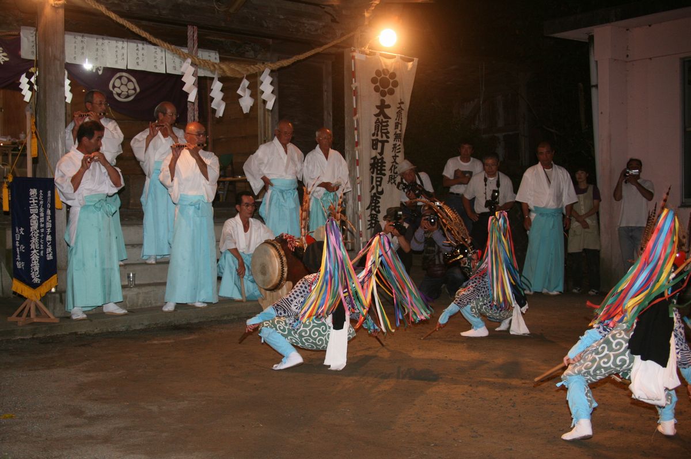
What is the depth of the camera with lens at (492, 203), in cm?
779.5
